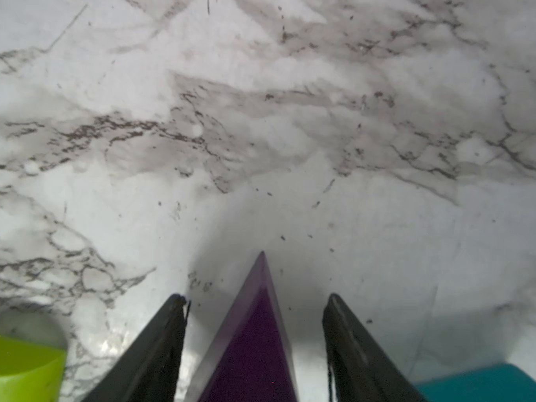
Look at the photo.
<question>Give the sideways, vertical and forward/back distances from the fingertips to the lime-green wooden stub @ column 6, row 362.
A. right: 88 mm, then down: 11 mm, then back: 10 mm B. left: 88 mm, then down: 11 mm, then back: 10 mm</question>
<answer>B</answer>
